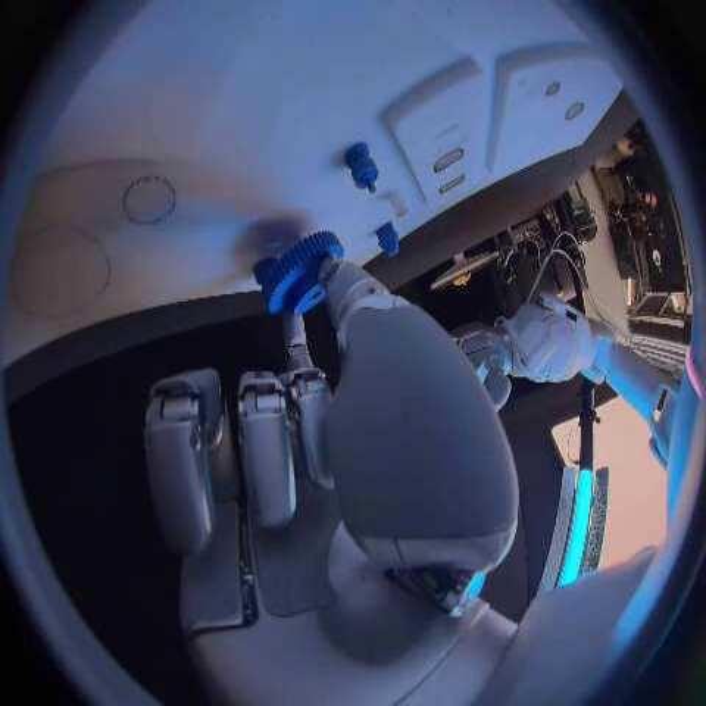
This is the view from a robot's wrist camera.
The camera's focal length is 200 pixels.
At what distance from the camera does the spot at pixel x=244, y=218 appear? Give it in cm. about 9.3 centimetres
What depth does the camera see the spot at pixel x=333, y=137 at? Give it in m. about 0.071 metres
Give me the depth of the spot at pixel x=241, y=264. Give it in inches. about 5.1 inches
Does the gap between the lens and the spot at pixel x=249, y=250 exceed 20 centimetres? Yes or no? no
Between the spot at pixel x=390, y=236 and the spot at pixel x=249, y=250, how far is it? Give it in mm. about 129 millimetres
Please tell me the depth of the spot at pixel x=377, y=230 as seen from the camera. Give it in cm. about 18.4 centimetres
